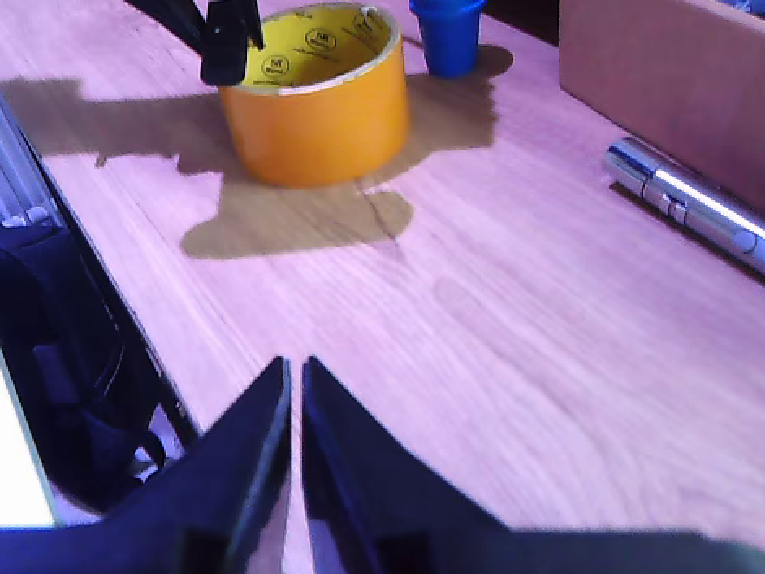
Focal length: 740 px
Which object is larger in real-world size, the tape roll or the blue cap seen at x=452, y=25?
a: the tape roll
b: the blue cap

a: the tape roll

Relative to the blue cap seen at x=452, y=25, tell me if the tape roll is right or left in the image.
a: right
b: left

b: left

